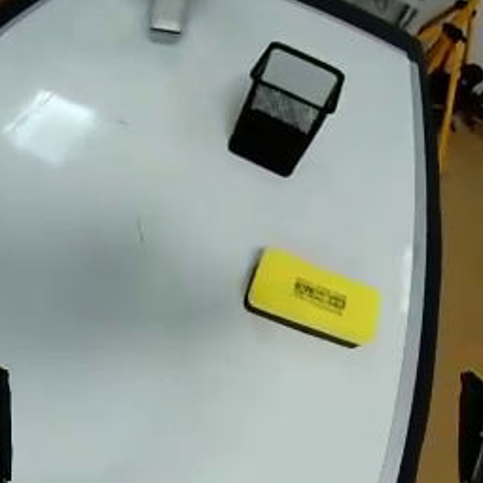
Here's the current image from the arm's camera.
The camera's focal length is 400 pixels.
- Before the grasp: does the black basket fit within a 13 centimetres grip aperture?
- yes
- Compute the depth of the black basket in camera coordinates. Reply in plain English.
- The distance from the camera to the black basket is 38.3 centimetres.
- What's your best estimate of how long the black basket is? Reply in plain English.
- Physically, the black basket is about 11.8 centimetres in length.
